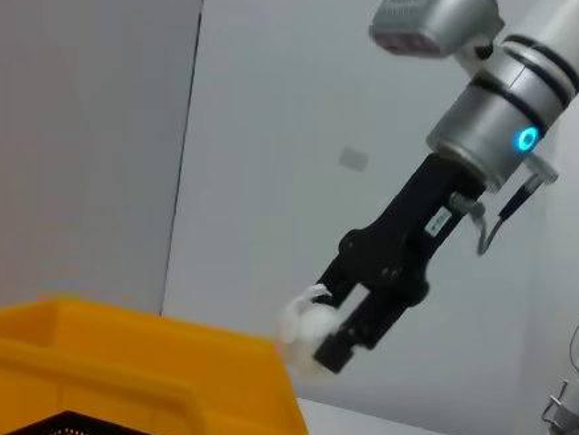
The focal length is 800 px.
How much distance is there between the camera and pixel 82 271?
768mm

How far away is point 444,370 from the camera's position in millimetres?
857

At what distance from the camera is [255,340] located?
58.7cm

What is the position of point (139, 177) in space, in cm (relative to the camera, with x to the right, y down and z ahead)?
(-15.6, -4.2, 84.1)

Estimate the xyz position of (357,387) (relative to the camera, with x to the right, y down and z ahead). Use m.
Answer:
(0.073, 0.185, 0.885)

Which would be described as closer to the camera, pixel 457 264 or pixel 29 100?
pixel 29 100

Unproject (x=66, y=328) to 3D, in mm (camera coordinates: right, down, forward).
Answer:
(-171, 85, 625)

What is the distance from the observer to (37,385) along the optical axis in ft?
1.613

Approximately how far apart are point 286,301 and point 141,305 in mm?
161

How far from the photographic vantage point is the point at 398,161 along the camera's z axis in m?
0.860

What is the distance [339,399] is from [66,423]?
50.8cm

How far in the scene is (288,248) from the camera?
2.952 ft

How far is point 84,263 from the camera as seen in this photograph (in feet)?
2.521

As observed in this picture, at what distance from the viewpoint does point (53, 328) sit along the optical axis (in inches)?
24.63

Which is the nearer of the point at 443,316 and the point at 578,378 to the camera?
the point at 443,316

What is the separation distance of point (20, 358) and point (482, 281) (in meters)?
0.507

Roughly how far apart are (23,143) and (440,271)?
44.1 cm

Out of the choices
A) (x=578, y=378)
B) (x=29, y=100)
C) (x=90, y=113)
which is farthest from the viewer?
(x=578, y=378)

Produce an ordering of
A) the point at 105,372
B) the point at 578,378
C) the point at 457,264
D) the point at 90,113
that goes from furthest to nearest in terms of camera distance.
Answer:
1. the point at 578,378
2. the point at 457,264
3. the point at 90,113
4. the point at 105,372

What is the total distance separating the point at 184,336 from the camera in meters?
0.598

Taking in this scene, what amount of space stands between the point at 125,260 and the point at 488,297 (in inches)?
14.93

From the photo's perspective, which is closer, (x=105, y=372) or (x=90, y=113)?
(x=105, y=372)

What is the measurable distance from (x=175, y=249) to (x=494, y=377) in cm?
37.9
